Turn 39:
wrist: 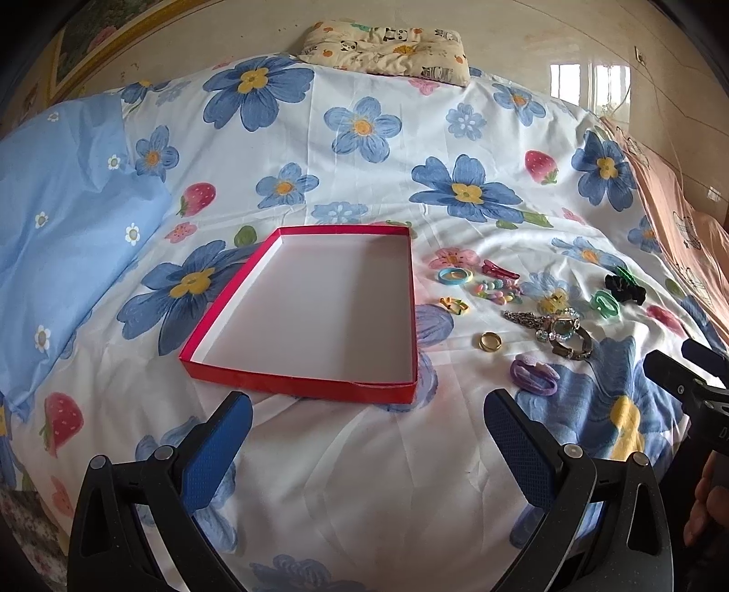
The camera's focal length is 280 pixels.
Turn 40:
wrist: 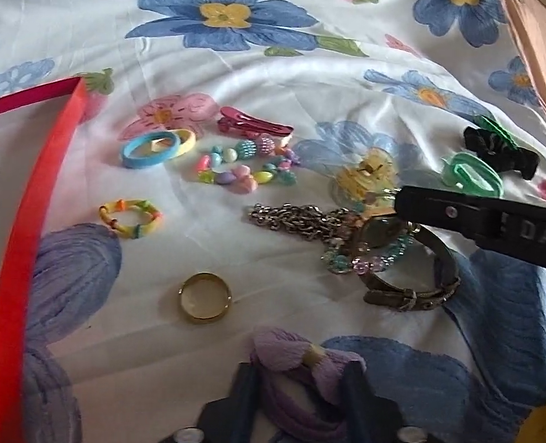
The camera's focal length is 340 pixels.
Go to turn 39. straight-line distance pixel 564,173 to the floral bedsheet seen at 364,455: 34 inches
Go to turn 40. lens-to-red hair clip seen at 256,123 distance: 10 inches
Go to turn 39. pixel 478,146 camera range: 24 inches
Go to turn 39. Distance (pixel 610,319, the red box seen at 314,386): 15 inches
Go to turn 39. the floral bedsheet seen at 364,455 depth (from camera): 7 inches
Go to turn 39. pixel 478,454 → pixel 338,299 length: 9 inches
